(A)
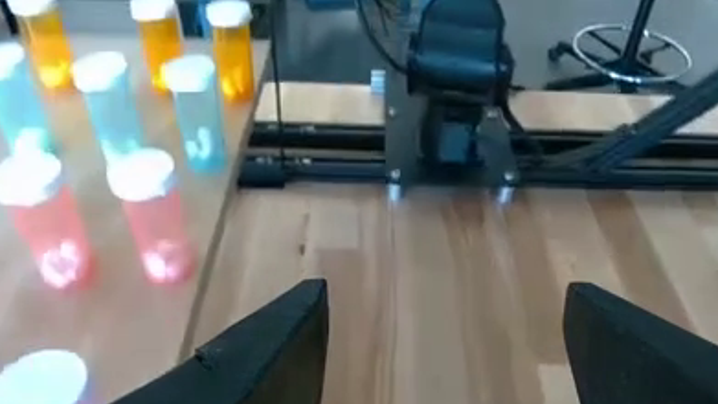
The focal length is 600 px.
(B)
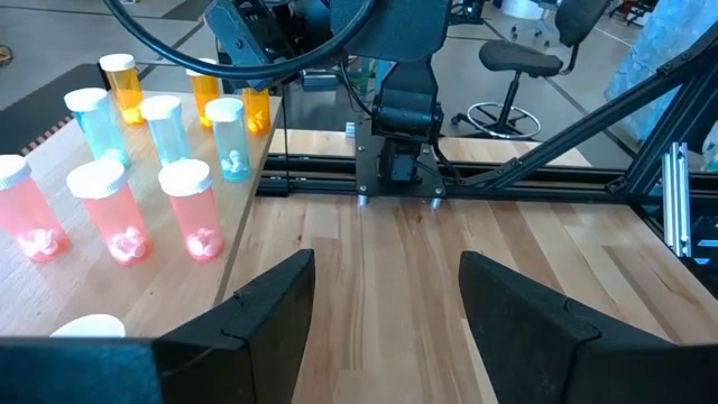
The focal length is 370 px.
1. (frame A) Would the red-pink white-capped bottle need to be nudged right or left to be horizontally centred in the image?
right
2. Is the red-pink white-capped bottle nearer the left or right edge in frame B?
left
